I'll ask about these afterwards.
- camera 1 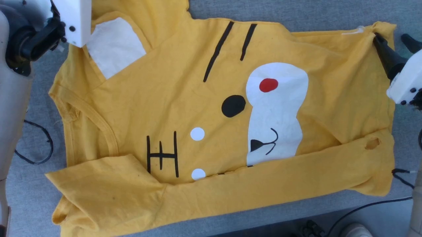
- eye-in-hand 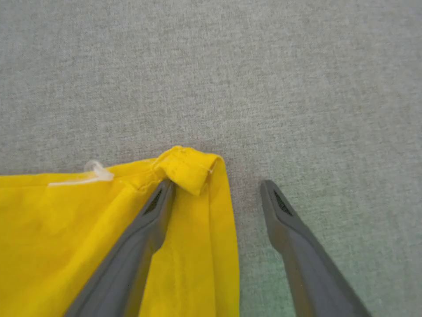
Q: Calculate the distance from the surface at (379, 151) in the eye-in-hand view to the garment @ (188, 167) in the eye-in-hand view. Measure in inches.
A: 3.8 inches
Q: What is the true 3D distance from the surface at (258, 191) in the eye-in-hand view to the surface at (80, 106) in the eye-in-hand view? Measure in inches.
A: 4.0 inches
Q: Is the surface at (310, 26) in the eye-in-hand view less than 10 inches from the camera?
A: yep
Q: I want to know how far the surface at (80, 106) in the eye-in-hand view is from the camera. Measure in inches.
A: 4.5 inches
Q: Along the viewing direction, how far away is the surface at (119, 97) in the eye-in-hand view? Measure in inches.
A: 4.5 inches
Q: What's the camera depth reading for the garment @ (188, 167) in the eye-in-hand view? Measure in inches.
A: 3.8 inches
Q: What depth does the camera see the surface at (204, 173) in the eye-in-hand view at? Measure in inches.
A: 3.8 inches
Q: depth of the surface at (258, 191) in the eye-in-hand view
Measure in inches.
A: 4.1 inches
